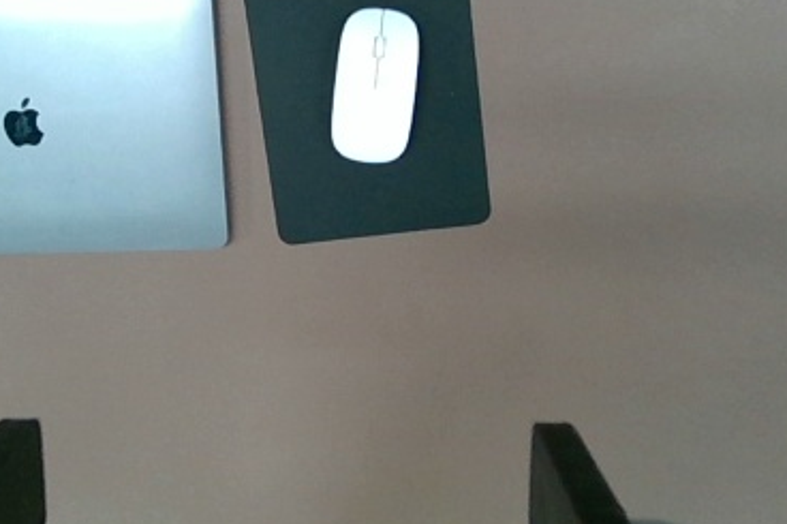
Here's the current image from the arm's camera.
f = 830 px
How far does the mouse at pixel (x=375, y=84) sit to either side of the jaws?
right: 0.036 m

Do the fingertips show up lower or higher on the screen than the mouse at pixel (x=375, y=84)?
lower

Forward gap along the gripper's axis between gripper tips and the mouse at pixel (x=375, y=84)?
0.440 m

